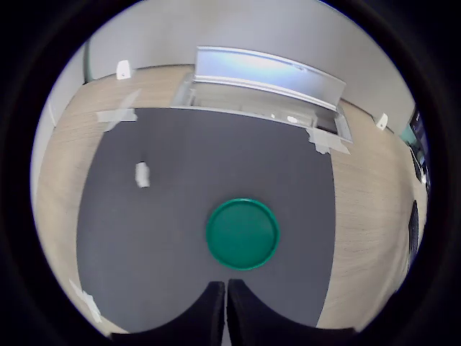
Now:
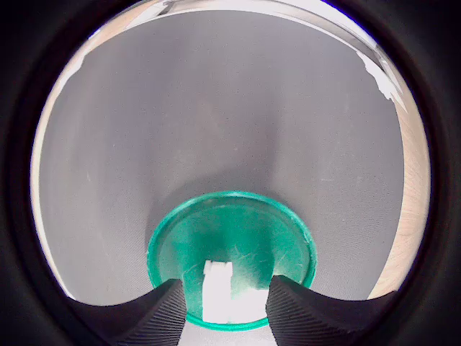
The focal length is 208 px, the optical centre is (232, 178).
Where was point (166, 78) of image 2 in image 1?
[214, 157]
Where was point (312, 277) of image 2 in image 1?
[279, 236]
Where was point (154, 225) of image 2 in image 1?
[211, 214]
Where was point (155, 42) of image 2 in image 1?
[203, 133]
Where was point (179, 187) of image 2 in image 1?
[223, 199]
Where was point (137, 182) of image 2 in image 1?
[204, 197]
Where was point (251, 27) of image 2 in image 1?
[247, 130]
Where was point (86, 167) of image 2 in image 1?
[170, 189]
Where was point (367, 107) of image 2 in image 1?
[303, 164]
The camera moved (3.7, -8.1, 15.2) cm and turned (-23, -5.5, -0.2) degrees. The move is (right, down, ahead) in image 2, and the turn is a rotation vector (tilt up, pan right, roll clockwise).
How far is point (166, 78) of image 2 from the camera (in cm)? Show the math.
Match in image 1: (214, 157)
Lens distortion: too large to triangulate
Estimated depth ≈ 9.3 cm
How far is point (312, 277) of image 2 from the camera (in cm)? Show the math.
Match in image 1: (279, 236)
Lens distortion: too large to triangulate
Estimated depth ≈ 8.9 cm
